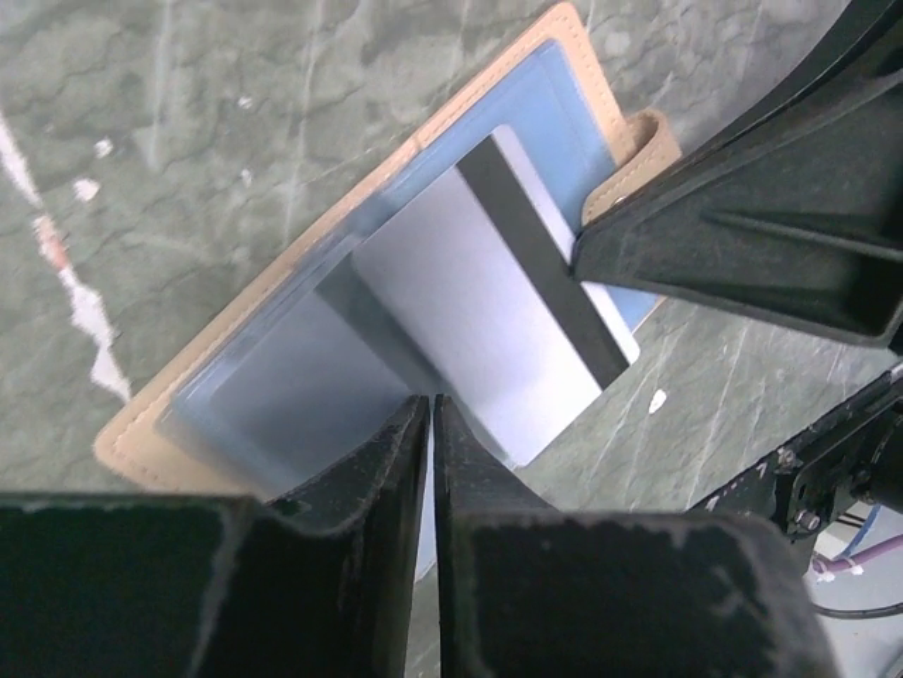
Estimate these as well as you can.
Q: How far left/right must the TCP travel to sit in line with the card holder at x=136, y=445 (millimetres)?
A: 72 left
